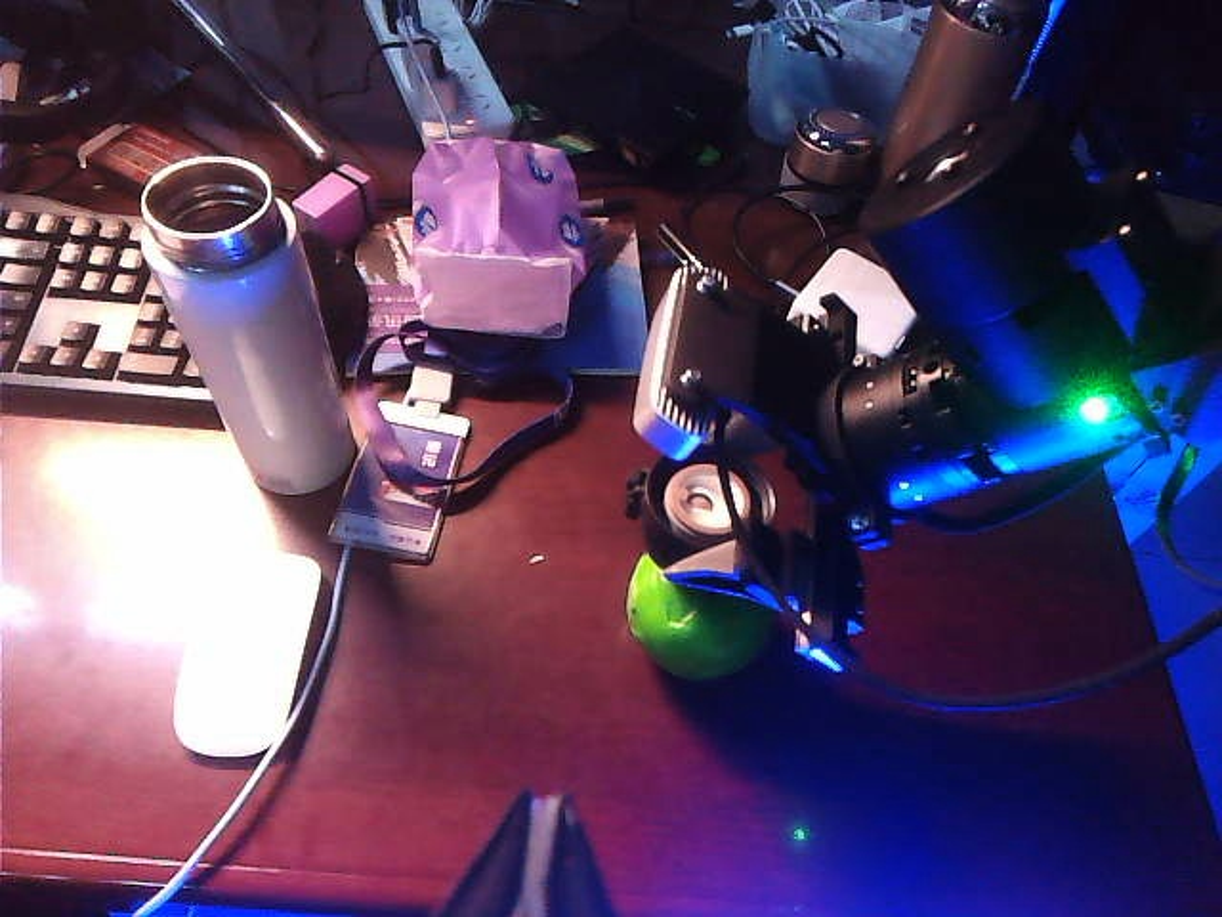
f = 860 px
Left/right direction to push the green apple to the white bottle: left.
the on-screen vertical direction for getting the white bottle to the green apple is down
